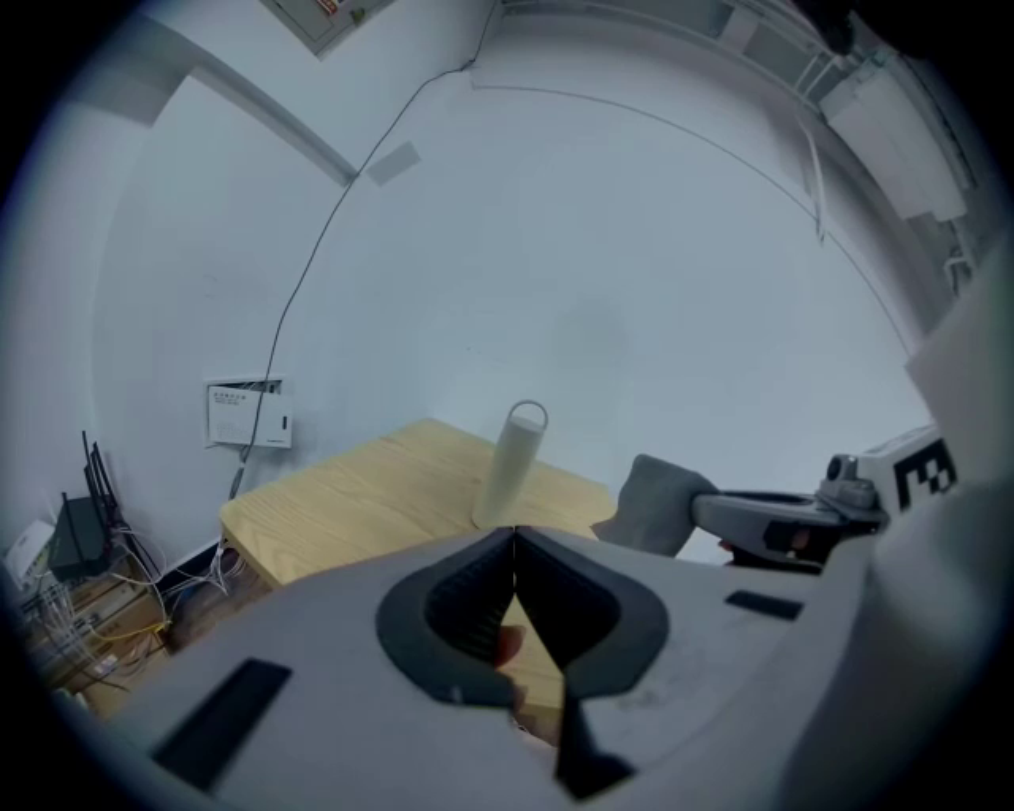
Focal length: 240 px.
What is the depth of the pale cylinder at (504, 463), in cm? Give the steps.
Real size: about 5.6 cm
Endpoints: (491, 458), (528, 473)
Apparent size = sqrt((528 - 491)^2 + (473 - 458)^2) = 40 px
Depth = focal length * real size / apparent size = 240 * 5.6 / 40 = 33.6 cm
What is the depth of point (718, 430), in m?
0.619
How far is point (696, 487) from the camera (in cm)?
14.9
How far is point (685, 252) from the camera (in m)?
0.557
